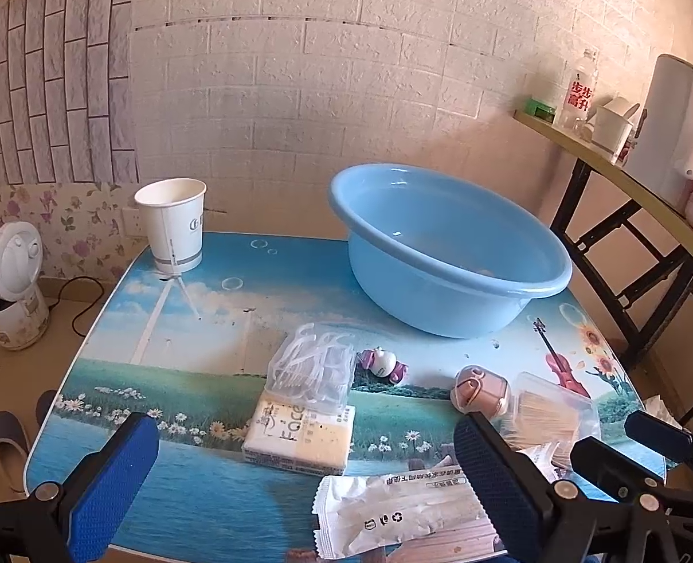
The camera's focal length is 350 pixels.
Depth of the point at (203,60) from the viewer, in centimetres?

61.3 cm.

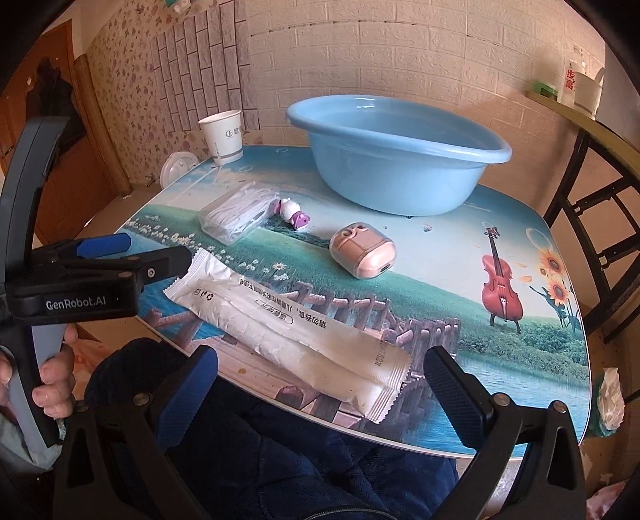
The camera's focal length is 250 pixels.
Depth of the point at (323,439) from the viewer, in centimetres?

13.9 cm.

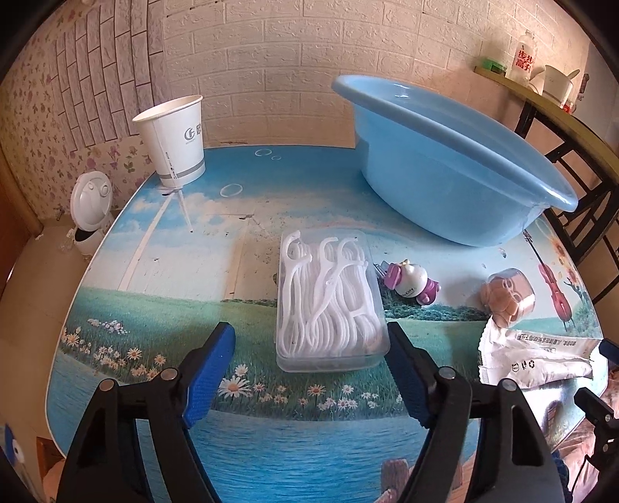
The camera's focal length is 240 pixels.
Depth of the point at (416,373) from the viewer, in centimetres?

7.2 cm.

